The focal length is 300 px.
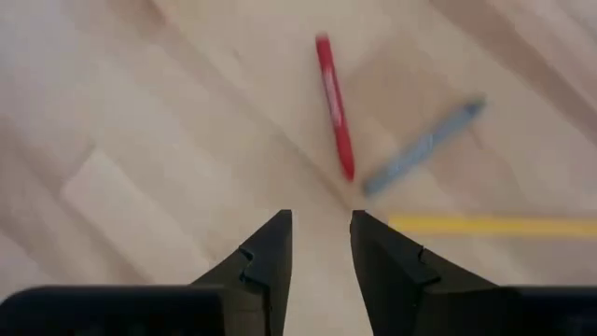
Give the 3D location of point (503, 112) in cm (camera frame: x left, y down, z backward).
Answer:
(-12.3, -3.4, -17.8)

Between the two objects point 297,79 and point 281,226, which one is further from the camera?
point 297,79

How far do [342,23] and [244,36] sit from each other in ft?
0.20

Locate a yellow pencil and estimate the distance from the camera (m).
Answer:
[494,225], 0.183 m

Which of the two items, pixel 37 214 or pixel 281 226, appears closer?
pixel 281 226

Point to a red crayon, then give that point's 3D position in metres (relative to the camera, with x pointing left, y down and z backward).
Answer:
(335,103), at (-0.023, -0.039, -0.181)

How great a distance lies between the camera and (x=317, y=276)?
196mm

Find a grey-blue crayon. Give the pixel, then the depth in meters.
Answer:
[424,147], 0.182 meters

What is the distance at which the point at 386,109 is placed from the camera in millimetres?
183

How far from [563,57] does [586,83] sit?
20mm

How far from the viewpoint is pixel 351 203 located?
19.0 centimetres

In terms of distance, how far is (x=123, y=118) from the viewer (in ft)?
0.64

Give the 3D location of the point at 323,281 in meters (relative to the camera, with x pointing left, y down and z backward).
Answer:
(-0.018, 0.073, -0.196)

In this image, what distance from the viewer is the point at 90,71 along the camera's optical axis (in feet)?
0.63

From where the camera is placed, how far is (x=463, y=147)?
0.18 metres

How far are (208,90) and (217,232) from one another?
0.09 metres

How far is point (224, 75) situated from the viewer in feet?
0.62

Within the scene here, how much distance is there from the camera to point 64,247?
207mm

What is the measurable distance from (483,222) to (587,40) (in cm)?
11.8

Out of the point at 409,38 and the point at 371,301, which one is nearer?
the point at 371,301
